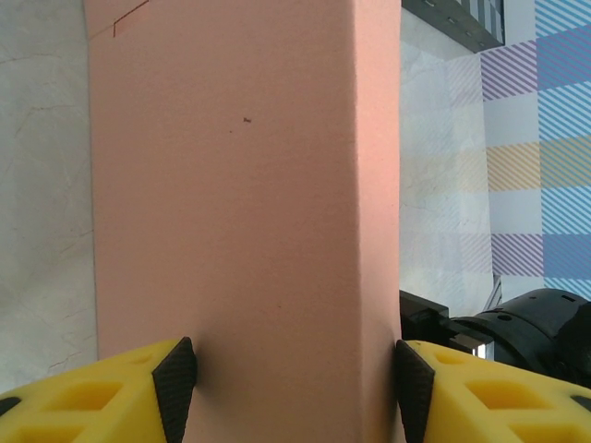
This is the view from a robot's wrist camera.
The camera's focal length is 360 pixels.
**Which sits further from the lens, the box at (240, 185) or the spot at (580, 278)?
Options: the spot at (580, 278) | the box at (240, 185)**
the spot at (580, 278)

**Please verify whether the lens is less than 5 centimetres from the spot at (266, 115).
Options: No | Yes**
No

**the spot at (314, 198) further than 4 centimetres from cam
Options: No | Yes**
Yes

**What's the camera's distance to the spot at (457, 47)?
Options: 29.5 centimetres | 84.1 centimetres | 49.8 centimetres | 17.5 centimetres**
49.8 centimetres

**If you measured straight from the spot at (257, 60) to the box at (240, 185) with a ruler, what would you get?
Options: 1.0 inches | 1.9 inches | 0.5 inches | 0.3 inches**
1.0 inches

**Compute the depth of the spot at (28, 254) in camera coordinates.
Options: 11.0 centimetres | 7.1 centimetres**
11.0 centimetres

